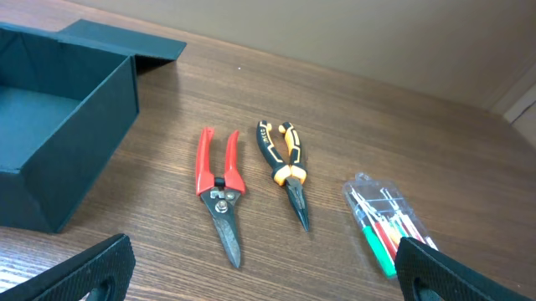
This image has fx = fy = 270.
Measured against the claw, the red pliers lies left.
The approach-axis offset between the TCP and the red pliers is 16.3 centimetres.
